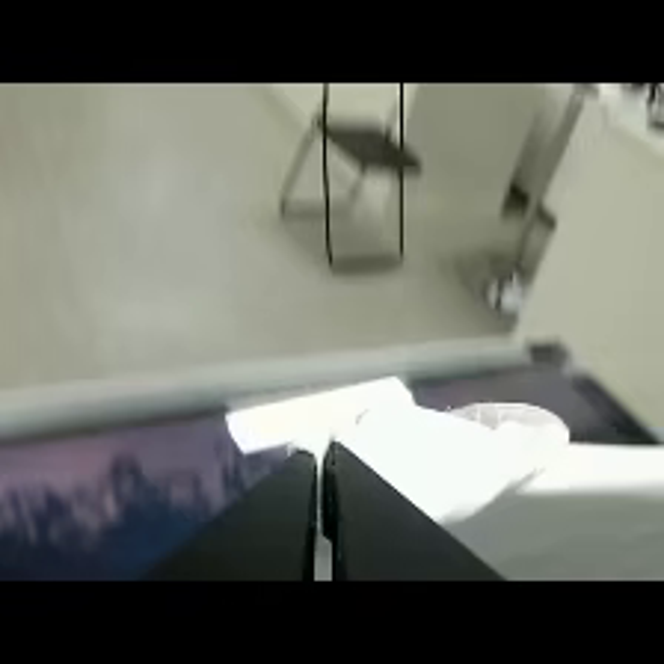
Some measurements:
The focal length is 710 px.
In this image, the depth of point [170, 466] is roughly 0.95 metres.
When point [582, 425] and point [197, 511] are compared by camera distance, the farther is point [582, 425].
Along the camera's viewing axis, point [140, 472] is 0.93 metres out.
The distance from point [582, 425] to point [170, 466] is 0.72 metres.
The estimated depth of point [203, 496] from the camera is 0.92 metres.
